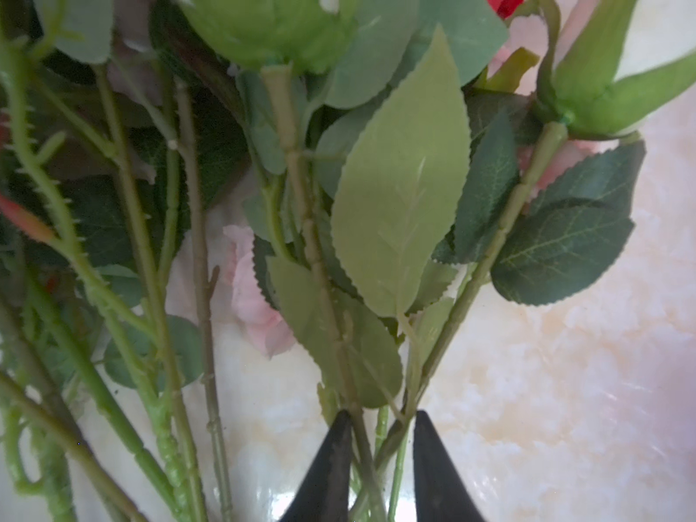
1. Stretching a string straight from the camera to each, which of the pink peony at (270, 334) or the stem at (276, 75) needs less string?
the stem
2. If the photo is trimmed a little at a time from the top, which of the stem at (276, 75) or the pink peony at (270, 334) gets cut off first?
the stem
